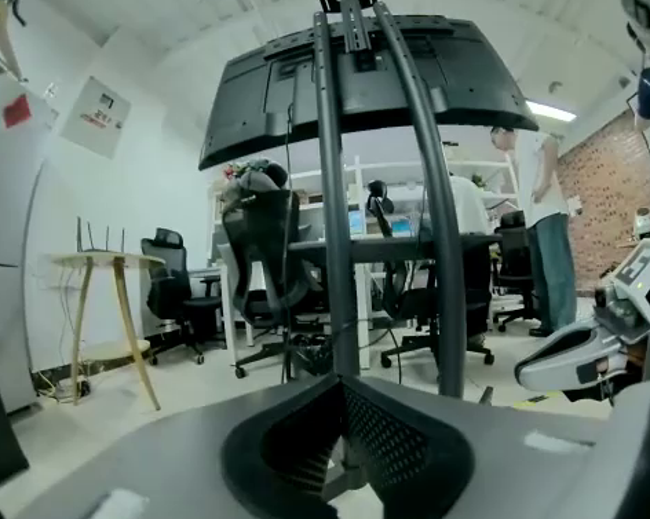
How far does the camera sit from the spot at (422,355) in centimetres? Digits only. 121.6
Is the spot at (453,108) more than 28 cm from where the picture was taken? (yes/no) yes
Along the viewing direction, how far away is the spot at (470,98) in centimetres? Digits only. 43.5
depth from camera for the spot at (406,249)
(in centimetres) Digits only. 41.2
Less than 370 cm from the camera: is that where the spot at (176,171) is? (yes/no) yes
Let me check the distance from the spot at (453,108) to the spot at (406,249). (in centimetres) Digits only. 43.8
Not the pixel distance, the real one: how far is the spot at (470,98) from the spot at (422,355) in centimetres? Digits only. 138.0
